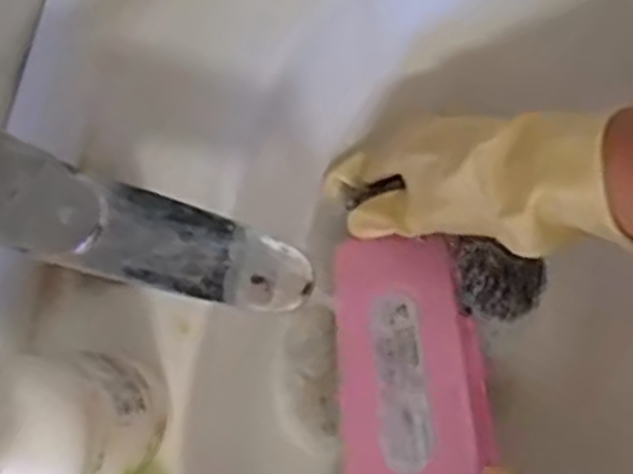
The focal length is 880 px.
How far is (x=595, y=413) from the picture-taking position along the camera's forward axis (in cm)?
53.6

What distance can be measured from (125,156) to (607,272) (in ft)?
0.98

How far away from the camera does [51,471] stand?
1.223 ft

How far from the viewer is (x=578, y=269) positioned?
55.1 cm

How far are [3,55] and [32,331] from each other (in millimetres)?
147

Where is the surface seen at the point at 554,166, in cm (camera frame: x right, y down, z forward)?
(12.1, -3.7, 43.6)

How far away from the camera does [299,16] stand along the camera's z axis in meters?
0.56

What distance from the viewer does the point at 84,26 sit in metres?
0.52

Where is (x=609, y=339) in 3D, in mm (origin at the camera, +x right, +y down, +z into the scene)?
(181, 61, 537)

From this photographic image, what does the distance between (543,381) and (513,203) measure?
16.4 cm

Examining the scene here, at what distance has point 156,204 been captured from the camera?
0.40 meters

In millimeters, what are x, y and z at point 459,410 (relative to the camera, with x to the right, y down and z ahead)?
(81, 95, 498)

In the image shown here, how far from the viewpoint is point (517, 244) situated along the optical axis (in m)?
0.47

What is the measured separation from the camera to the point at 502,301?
1.734ft

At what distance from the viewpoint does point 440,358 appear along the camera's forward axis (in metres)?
0.52

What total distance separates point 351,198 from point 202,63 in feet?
0.43
